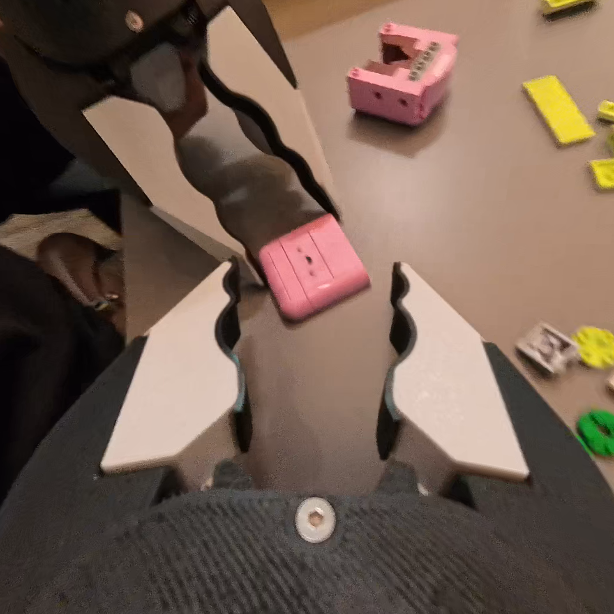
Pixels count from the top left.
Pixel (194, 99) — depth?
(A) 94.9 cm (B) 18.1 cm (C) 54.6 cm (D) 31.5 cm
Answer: B
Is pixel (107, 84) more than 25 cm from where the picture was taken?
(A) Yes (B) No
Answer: B
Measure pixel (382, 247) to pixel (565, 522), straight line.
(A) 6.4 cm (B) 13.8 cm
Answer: B
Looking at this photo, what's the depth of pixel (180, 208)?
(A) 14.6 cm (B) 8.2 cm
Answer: A
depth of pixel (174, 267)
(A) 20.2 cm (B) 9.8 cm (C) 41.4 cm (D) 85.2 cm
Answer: A
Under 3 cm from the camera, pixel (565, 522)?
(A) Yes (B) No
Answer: B
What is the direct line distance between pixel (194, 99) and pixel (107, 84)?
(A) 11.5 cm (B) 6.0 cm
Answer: B
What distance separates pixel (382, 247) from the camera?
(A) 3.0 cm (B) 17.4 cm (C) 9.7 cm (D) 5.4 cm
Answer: B
